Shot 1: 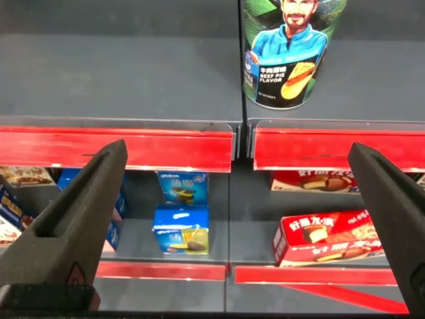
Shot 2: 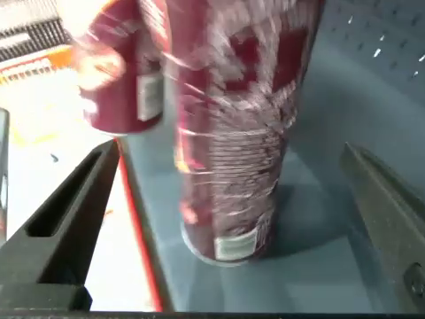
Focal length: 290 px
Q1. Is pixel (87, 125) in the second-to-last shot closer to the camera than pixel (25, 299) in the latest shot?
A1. No

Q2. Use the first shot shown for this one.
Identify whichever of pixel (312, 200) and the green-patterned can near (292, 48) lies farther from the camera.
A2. Pixel (312, 200)

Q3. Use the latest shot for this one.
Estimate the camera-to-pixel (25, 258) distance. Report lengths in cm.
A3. 7.0 centimetres

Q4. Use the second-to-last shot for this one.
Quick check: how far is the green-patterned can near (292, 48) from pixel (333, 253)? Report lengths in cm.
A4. 41.4 centimetres

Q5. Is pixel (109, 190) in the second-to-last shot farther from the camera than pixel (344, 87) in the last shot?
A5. No

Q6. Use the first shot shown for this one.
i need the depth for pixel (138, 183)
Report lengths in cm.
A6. 65.3 centimetres

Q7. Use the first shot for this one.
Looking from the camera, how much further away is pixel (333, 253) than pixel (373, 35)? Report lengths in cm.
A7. 18.0 centimetres

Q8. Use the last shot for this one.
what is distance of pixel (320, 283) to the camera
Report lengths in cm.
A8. 20.1 centimetres

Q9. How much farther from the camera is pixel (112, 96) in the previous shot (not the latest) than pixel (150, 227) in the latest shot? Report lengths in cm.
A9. 6.0 centimetres

